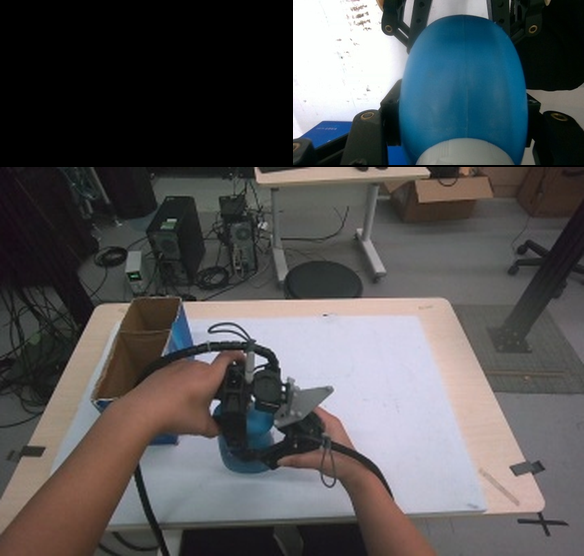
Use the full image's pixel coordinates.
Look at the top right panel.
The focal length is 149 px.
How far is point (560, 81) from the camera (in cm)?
37.6
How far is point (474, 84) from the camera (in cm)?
6.3
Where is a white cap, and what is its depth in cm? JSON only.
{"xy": [465, 154], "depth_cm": 5.3}
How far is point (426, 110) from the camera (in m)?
0.07
